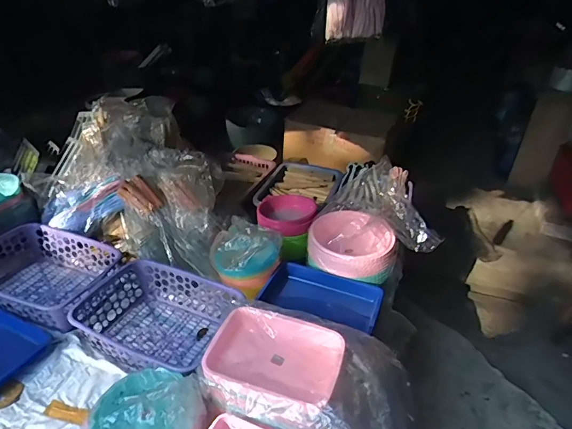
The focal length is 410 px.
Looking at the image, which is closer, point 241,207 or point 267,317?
point 267,317

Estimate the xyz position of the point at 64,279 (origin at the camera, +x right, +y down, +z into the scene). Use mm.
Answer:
(-776, 229, 1425)

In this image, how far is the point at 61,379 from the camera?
111.1 centimetres

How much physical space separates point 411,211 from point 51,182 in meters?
1.373

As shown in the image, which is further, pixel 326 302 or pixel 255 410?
pixel 326 302

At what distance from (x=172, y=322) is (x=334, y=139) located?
154.2 cm

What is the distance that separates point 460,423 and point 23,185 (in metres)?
1.809

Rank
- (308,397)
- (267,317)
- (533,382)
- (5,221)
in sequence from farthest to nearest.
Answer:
(533,382)
(5,221)
(267,317)
(308,397)

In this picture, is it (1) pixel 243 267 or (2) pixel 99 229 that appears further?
(2) pixel 99 229

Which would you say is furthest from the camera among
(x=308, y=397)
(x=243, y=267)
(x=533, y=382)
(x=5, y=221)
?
(x=533, y=382)

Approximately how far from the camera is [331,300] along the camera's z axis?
4.183 feet

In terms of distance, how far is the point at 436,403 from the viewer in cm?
147.1

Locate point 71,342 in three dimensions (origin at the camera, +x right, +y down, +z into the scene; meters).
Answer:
(-0.635, 0.381, 1.207)

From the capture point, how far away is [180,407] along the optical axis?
2.985 ft

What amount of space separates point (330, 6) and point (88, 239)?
3.570 ft

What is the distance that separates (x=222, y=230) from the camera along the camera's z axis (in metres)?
1.399

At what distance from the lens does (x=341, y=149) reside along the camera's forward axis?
2453 millimetres

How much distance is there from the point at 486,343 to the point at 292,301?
3.333 ft

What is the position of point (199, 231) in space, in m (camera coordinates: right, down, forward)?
(-0.304, 0.059, 1.434)

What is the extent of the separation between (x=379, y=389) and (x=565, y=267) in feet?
5.934

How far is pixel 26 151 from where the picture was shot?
1734mm

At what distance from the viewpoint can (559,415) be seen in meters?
1.501

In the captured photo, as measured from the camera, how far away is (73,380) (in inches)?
43.69
